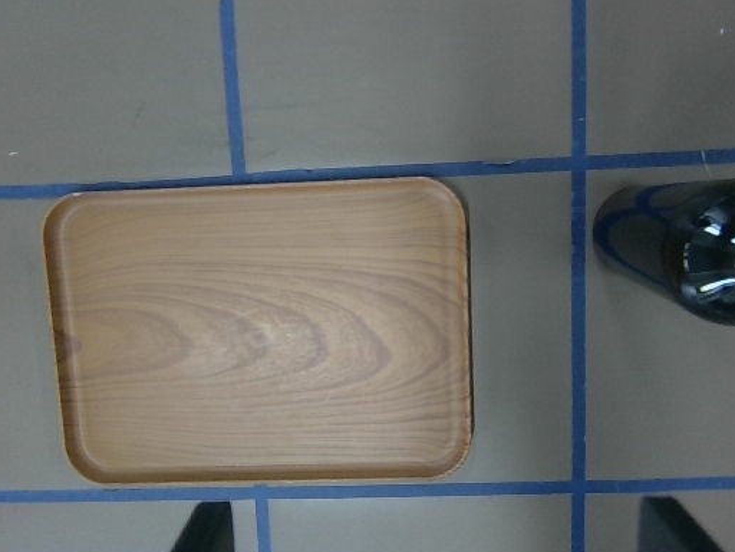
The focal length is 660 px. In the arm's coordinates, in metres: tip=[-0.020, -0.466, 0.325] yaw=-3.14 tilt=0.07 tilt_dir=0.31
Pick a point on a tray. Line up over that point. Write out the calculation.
Tray: pixel (253, 332)
Going straight down, the gripper lands at: (426, 298)
Error right in the picture: about -0.129 m
Error up in the picture: about -0.026 m
Picture right, in the arm's axes = (cos(yaw), sin(yaw)) = (cos(-3.14), sin(-3.14)) = (-1.000, -0.002)
Picture up, in the arm's axes = (-sin(yaw), cos(yaw)) = (0.002, -1.000)
Move = error right * picture right + error up * picture up = -0.129 * (-1.000, -0.002) + (-0.026) * (0.002, -1.000) = (0.129, 0.026) m
Target = tip + move = (-0.020, -0.466) + (0.129, 0.026) = (0.109, -0.440) m
Length of the move = sqrt(0.129^2 + 0.026^2) = 0.132 m
Lined up before the move (within 0.02 m)? 0.132 >= 0.02, so no
